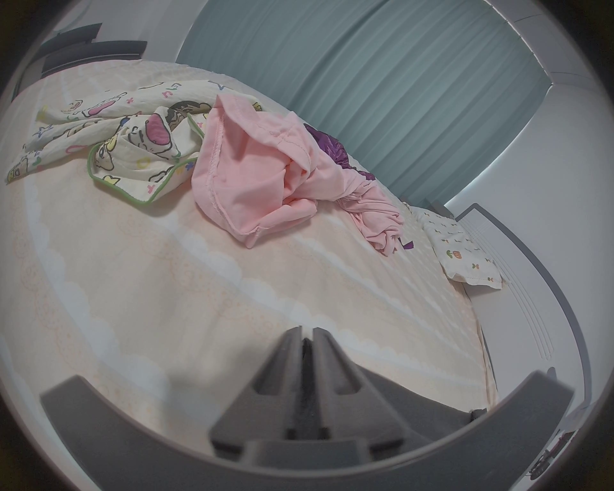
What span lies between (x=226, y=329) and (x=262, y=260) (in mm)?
58

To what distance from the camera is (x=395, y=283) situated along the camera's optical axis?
0.781 feet

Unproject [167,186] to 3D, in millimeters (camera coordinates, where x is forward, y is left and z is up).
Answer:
(91, 97, 42)

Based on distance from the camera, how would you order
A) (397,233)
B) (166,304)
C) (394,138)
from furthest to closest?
(394,138), (397,233), (166,304)

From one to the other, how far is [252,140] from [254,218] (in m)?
0.075

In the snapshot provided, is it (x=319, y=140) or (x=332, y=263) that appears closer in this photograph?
(x=332, y=263)

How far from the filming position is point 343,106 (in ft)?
3.476

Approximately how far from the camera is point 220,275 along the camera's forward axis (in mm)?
98

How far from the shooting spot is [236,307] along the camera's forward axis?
0.093 metres

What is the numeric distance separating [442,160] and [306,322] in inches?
67.01

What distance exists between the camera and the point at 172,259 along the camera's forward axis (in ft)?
0.276

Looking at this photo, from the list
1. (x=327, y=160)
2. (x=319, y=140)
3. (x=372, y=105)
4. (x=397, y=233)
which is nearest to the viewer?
(x=327, y=160)

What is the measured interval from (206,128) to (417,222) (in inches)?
42.38

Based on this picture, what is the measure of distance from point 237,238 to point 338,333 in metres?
0.109

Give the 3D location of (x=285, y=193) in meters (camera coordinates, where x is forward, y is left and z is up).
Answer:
(0.143, 0.019, 0.046)

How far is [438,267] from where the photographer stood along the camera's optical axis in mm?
543

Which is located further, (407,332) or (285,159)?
(407,332)

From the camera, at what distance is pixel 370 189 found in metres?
0.278

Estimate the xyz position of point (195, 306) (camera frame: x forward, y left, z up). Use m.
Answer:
(0.079, 0.062, -0.034)

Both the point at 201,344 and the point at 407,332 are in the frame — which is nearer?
the point at 201,344

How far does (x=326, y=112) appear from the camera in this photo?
1122 mm

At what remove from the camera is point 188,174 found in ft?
0.349

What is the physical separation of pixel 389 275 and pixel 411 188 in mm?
1462
